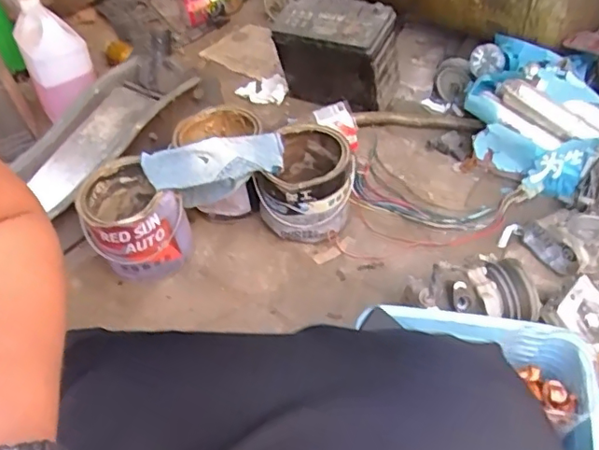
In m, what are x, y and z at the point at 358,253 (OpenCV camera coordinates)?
(0.104, 0.050, 0.958)

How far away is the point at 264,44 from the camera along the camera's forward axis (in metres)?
1.391

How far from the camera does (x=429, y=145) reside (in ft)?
3.634

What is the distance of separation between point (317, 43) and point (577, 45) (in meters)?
0.471

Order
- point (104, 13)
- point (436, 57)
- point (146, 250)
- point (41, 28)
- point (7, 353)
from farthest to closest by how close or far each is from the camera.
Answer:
point (104, 13) > point (436, 57) > point (41, 28) > point (146, 250) > point (7, 353)

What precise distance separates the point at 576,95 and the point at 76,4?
158.5 cm

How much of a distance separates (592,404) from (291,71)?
96.8cm

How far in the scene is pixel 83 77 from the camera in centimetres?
115.1

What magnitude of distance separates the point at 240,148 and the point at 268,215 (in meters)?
0.127

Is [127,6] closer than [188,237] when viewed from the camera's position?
No

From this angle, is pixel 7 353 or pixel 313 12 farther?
pixel 313 12

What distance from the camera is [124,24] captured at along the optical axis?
1.604 m

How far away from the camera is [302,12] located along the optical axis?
1152mm

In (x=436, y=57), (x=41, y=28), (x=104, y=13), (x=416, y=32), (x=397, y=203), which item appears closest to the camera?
(x=397, y=203)

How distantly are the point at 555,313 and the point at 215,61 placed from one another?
3.591ft

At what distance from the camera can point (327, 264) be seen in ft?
3.139

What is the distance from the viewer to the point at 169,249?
925 mm

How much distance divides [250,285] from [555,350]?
494mm

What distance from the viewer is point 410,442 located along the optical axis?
265 mm

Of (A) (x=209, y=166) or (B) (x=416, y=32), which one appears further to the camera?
(B) (x=416, y=32)

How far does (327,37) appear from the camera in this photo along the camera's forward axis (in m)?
1.097

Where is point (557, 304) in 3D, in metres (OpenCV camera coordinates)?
(0.352, 0.109, 0.745)

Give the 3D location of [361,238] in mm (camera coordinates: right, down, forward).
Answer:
(111, 24, 978)
